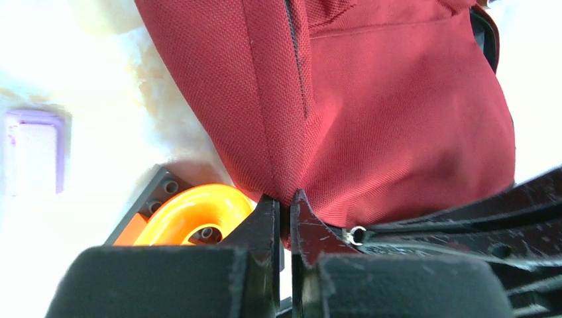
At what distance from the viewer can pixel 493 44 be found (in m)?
0.33

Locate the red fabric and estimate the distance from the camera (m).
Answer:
[285,177], 0.125 m

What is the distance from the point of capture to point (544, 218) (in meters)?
0.15

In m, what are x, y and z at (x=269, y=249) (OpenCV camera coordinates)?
(-0.004, 0.023, 0.074)

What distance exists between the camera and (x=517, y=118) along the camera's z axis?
681 millimetres

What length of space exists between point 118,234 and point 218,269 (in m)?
0.18

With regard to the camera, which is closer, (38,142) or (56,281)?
(38,142)

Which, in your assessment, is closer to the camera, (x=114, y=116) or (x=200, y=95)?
(x=200, y=95)

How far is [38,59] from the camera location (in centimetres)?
13.7

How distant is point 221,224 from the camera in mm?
210

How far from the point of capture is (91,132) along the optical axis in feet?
0.53

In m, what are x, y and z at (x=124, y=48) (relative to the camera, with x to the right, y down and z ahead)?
(-0.091, -0.063, 0.161)

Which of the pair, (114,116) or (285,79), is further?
(114,116)

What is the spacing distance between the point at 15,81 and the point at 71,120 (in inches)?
1.09

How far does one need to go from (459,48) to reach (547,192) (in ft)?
0.59

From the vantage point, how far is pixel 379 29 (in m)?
0.23

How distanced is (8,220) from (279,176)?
0.461 ft

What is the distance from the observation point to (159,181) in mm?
188
